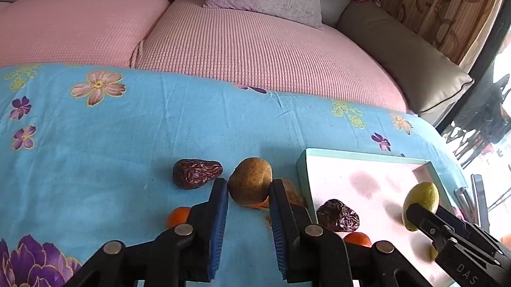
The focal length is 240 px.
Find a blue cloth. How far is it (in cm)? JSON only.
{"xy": [84, 180], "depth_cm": 20.6}
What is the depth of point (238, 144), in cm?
30.6
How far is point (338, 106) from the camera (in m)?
0.438
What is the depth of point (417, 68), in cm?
59.6
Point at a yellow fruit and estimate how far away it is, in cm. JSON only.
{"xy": [424, 192], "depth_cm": 17.1}
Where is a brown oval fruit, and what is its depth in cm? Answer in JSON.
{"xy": [191, 174], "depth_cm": 23.0}
